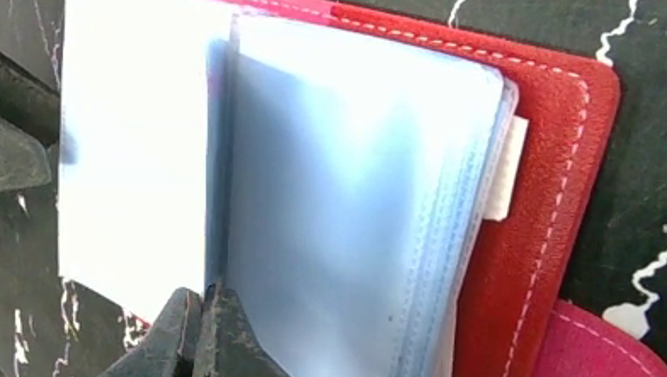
Q1. Identify the one closer to the camera: the surface at (53, 9) or the surface at (250, 376).
A1. the surface at (250, 376)

Q2. Please compare the surface at (295, 241) and the surface at (613, 238) and say which is nearer to the camera.
A2. the surface at (613, 238)

Q3. Depth to the surface at (414, 158), please. (in cm) Roughly is fine. Don't use digits.
A3. fourteen centimetres

